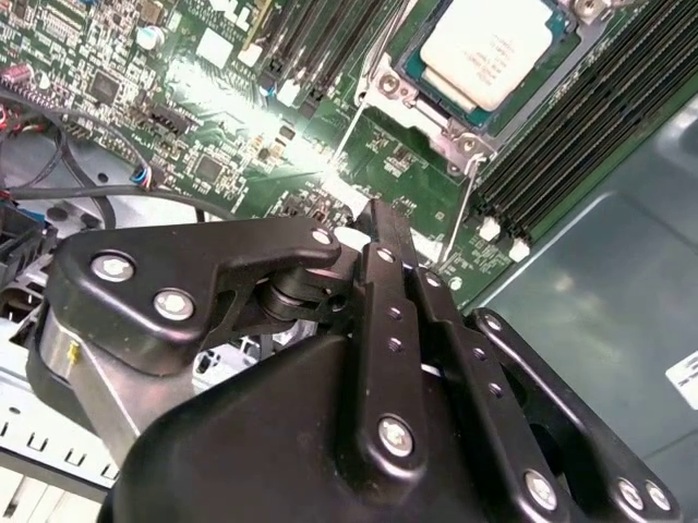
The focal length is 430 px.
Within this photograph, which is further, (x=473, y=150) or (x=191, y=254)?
(x=473, y=150)

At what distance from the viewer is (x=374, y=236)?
0.142m

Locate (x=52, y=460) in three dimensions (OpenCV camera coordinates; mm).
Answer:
(-148, 101, 215)

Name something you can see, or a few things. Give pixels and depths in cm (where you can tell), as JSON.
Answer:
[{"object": "thin wire lever", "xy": [462, 203]}, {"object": "cpu", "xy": [488, 53], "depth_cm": 17.9}]

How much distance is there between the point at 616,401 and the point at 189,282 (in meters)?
0.152

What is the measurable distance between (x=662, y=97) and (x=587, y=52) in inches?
1.60

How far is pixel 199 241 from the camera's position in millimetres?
88

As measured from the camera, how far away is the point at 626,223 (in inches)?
7.44

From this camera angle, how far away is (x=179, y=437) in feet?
0.177

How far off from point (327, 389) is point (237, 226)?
46 millimetres

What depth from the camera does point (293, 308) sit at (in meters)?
0.115

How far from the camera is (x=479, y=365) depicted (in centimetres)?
9.0

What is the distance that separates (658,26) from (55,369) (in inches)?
9.28

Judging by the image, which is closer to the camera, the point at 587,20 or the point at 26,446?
the point at 587,20

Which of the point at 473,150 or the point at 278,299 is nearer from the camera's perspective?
the point at 278,299

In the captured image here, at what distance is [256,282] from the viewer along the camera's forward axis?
10.1 cm

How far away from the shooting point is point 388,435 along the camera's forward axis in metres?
0.062

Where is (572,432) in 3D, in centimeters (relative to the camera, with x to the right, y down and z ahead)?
(5.0, 3.8, 9.5)
